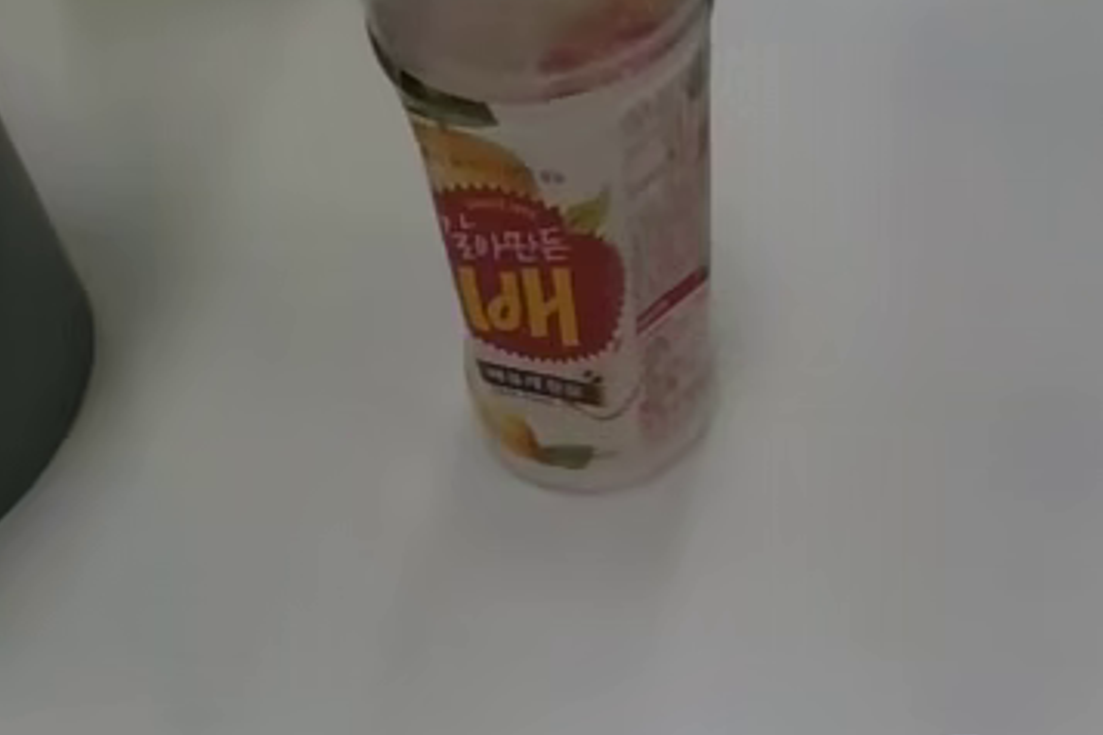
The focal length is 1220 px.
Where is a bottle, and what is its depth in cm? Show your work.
Position in the image: (545, 84)
Edges: (366, 20), (709, 20)
Size in the image = 709 - 366 = 343 px
Real size: about 6.3 cm
Distance = focal length * real size / size in the image = 1220 * 6.3 / 343 = 22.4 cm
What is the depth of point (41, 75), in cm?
46.8
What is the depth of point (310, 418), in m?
0.363
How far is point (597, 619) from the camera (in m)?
0.316
